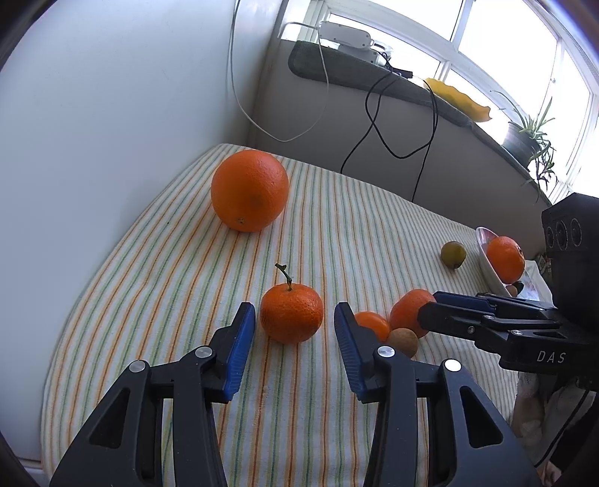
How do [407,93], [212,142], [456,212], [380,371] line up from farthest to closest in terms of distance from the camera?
1. [456,212]
2. [407,93]
3. [212,142]
4. [380,371]

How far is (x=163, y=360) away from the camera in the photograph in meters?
0.102

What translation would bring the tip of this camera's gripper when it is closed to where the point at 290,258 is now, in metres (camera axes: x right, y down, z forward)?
(-0.003, -0.027, 0.051)

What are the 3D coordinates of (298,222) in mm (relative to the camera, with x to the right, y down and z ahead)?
(3, -25, 215)

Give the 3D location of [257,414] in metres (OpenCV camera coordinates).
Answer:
(-0.020, 0.086, 0.097)

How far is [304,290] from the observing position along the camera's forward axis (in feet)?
0.403

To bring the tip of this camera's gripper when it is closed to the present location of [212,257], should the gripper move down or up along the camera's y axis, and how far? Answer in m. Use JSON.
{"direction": "up", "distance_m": 0.029}

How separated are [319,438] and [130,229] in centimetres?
20.1

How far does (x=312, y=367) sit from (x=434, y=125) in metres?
0.515

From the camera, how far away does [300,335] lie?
0.118 m

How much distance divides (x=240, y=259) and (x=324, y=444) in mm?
137

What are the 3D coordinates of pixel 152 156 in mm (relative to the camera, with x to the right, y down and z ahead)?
(-124, -80, 160)

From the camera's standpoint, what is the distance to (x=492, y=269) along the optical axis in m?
0.204

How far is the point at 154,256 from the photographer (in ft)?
0.481

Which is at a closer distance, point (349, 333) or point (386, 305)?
point (349, 333)

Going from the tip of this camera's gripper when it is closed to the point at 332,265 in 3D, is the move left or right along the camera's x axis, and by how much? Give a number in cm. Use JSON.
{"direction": "right", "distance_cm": 3.1}

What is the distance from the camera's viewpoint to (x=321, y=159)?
48.5 centimetres

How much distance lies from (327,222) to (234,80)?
0.824 feet

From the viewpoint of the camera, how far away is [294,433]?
9.3cm

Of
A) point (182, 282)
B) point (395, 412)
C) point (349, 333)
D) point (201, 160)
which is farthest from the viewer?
point (201, 160)

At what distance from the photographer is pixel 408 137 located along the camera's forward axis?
0.418 metres

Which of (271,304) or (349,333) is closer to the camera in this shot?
(349,333)

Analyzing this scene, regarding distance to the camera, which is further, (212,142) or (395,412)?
(212,142)

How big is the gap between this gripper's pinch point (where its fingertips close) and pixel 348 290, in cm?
5.9

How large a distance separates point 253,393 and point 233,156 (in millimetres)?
162

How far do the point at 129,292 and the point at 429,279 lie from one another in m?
0.263

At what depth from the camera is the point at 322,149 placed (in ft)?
1.541
